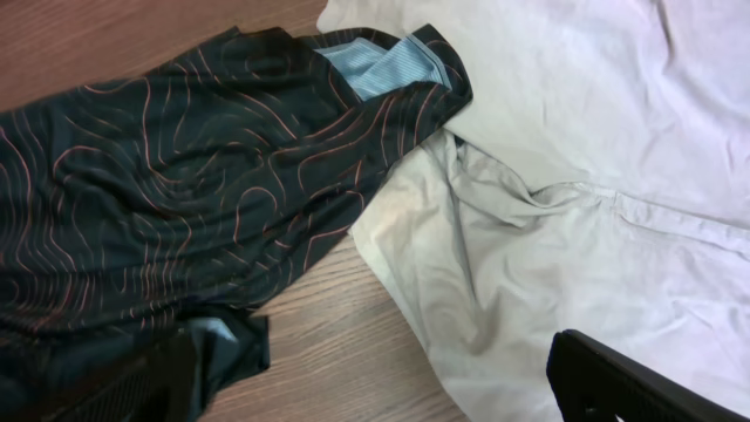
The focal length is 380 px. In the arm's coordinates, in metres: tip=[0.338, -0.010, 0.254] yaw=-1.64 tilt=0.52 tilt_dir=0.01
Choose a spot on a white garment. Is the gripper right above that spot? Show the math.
White garment: at (566, 226)
Going straight down, the gripper lands at: (386, 272)
Gap right in the picture: about 0.150 m
Gap up in the picture: about 0.042 m
Picture right, in the arm's axes = (cos(yaw), sin(yaw)) = (cos(-1.64), sin(-1.64)) = (-0.069, -0.998)
Picture up, in the arm's axes = (-sin(yaw), cos(yaw)) = (0.998, -0.069)
Move = gap right * picture right + gap up * picture up = 0.150 * (-0.069, -0.998) + 0.042 * (0.998, -0.069) = (0.032, -0.153) m
Target = tip + move = (0.338, -0.010) + (0.032, -0.153) = (0.370, -0.163) m
Length of the move = sqrt(0.032^2 + (-0.153)^2) = 0.156 m
Lined up (within 0.02 m)? 0.156 >= 0.02, so no
